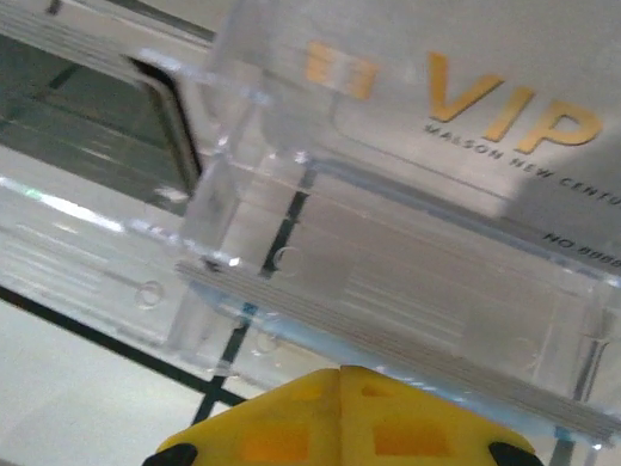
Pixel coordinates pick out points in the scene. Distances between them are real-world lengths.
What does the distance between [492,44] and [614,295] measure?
0.364ft

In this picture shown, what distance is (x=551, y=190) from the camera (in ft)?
0.250

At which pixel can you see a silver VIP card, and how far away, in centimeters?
(484, 109), 6.8 centimeters

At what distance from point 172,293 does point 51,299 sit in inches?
1.42

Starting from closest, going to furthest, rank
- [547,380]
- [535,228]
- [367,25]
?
[367,25] < [535,228] < [547,380]

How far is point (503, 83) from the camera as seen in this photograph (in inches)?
2.50

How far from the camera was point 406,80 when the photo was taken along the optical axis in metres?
0.069

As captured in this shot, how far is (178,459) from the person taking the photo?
6.2 cm

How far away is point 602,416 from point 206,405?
0.100 m

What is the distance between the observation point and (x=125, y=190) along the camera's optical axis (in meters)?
0.113

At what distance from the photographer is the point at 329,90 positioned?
0.076 m

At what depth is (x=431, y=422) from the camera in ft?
0.230

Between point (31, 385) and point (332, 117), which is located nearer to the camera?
point (332, 117)

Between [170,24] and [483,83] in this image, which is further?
[170,24]

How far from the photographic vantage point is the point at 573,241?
0.276ft

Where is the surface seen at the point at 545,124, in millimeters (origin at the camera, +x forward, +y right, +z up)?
(66, 34, 16)

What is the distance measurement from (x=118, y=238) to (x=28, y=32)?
0.080 m

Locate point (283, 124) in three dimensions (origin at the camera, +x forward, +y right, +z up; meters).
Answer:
(0.088, -0.005, 0.020)
